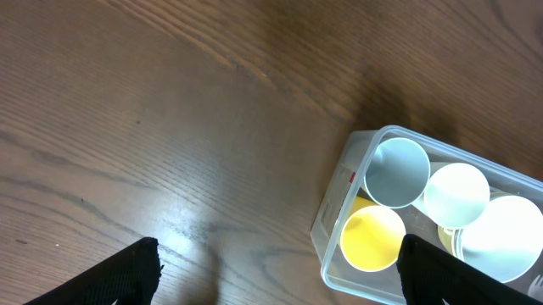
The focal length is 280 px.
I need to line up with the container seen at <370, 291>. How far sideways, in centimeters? Right by 10.9 cm
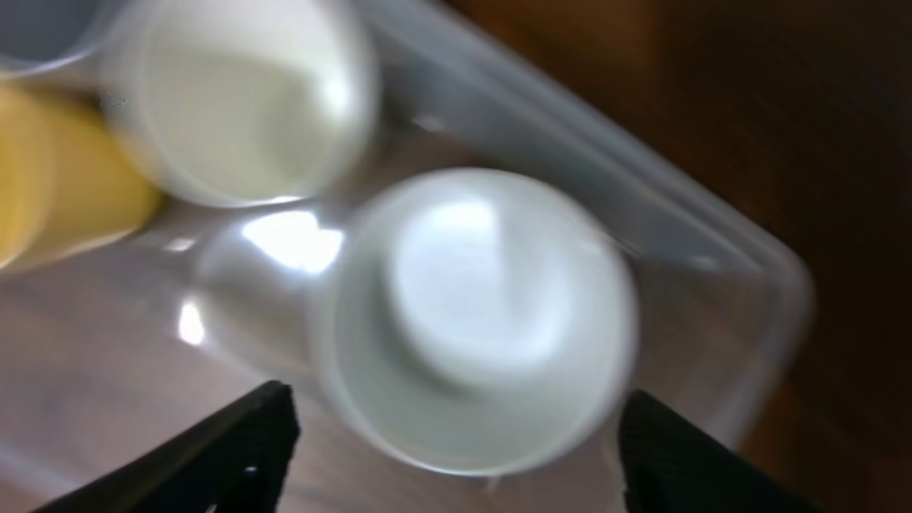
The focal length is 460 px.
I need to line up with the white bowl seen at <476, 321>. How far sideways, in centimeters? Right by 1.1 cm
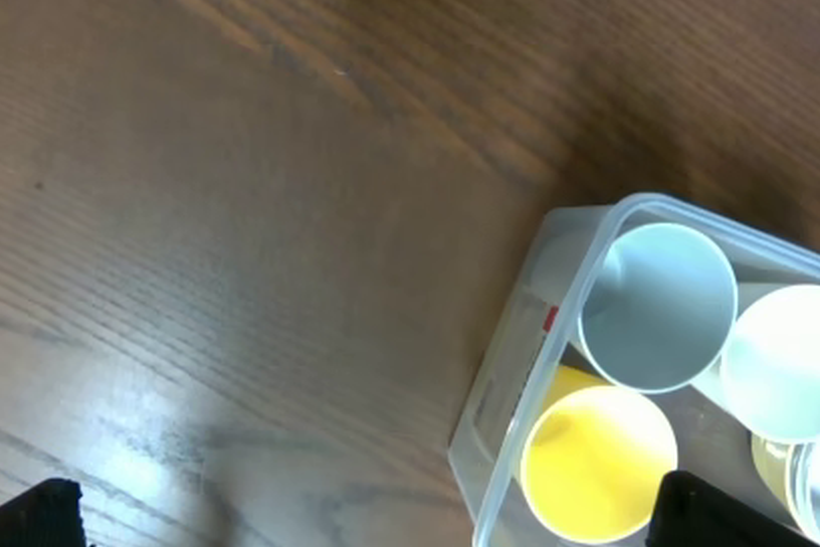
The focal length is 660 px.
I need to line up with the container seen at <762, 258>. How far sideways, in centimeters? Right by 18.5 cm
